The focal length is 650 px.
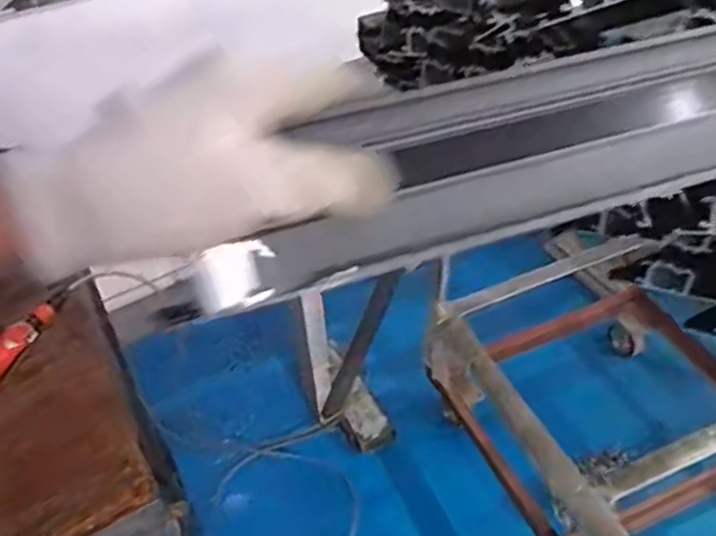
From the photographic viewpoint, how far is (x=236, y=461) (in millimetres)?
1578

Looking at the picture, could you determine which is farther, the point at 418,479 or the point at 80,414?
the point at 418,479

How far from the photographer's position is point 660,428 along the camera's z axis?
1.573m

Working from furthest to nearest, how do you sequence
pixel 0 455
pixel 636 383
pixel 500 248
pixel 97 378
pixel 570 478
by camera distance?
1. pixel 636 383
2. pixel 500 248
3. pixel 570 478
4. pixel 97 378
5. pixel 0 455

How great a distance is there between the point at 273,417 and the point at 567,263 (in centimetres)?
79.4

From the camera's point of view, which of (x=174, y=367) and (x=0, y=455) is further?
(x=174, y=367)

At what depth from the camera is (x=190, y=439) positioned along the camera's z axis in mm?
1612

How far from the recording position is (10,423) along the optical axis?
32.02 inches

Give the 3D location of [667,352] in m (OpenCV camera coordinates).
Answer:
(0.756, 0.208, 1.621)

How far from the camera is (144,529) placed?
76.0 cm

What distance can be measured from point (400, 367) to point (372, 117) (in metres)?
1.374

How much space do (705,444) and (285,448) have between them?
90.1cm

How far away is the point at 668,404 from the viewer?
1.584m

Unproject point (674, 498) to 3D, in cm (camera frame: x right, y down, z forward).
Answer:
(62.8, 45.8, 131.8)

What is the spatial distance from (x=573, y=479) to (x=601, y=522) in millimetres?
77

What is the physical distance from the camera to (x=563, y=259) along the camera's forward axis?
145.5 centimetres

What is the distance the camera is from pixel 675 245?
537mm

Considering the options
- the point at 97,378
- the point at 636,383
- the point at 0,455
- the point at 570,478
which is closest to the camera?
the point at 0,455

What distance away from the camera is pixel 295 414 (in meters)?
1.616

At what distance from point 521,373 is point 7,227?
65.21 inches

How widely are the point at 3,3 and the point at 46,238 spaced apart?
131.4 centimetres

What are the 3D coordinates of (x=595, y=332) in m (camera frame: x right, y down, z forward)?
(0.614, 0.166, 1.710)
